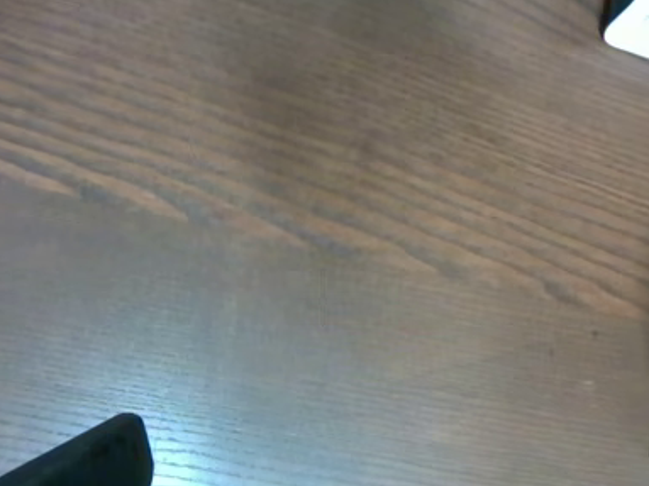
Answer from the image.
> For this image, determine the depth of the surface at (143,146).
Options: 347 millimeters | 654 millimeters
347 millimeters
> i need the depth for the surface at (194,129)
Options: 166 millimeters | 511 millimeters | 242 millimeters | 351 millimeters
351 millimeters
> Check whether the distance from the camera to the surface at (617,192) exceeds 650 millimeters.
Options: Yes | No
No
